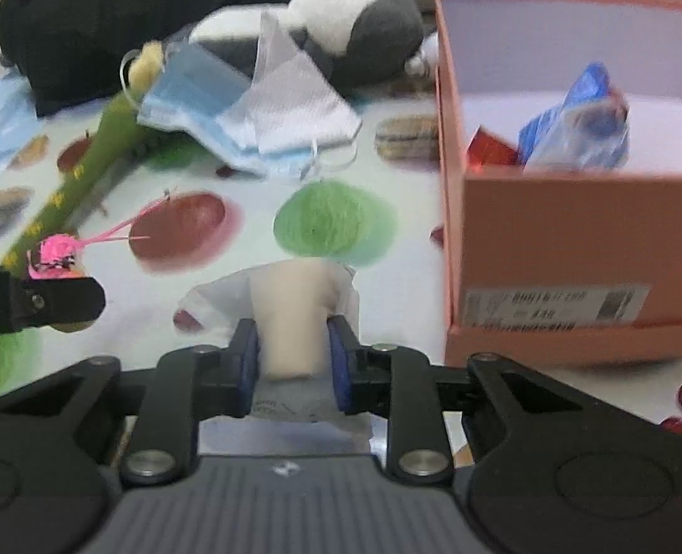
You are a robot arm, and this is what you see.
**What depth would a depth sensor at the camera report for the spot at (143, 149) (mm)?**
448 millimetres

**What is the distance between the camera and the spot at (481, 92) (mm)?**
455 millimetres

**Range to the spot at (655, 364) (mm)?**
219 millimetres

**Can you estimate how far the spot at (437, 259) is from the spot at (319, 311) (mm)?**
174 millimetres

**For this image, determine the depth of the spot at (319, 311). Answer in mm.**
147 millimetres

